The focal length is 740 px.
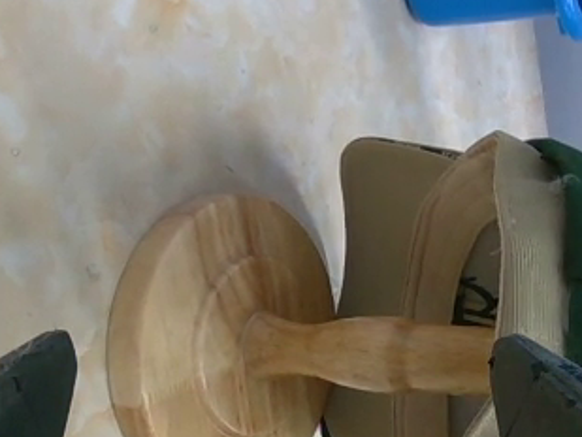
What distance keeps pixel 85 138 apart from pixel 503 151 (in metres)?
0.176

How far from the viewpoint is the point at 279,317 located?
14.54 inches

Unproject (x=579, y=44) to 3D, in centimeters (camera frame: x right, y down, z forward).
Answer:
(32.0, -19.3, 83.1)

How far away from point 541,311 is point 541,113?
2.112 feet

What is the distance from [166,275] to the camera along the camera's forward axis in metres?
0.329

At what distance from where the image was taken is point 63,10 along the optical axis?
0.317m

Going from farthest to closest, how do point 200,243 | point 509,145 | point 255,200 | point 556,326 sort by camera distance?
point 255,200 → point 200,243 → point 509,145 → point 556,326

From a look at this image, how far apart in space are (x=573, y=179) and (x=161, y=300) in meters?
0.179

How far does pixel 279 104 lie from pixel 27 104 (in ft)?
0.555

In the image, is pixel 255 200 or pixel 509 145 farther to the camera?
pixel 255 200

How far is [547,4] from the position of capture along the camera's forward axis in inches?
19.15

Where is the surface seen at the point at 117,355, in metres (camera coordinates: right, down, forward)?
(-0.077, 0.060, 0.321)

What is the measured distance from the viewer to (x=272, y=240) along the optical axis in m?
0.385

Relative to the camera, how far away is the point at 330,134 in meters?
0.475

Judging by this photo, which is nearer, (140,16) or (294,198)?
(140,16)

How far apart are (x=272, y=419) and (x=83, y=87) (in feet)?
0.613

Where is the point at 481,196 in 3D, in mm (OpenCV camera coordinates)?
(72, -8, 281)

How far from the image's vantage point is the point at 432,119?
59.1 centimetres

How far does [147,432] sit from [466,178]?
17.4cm

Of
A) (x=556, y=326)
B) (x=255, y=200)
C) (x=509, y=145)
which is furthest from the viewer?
(x=255, y=200)

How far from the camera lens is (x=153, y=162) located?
35.4cm

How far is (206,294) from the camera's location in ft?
1.133

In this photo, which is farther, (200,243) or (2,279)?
(200,243)
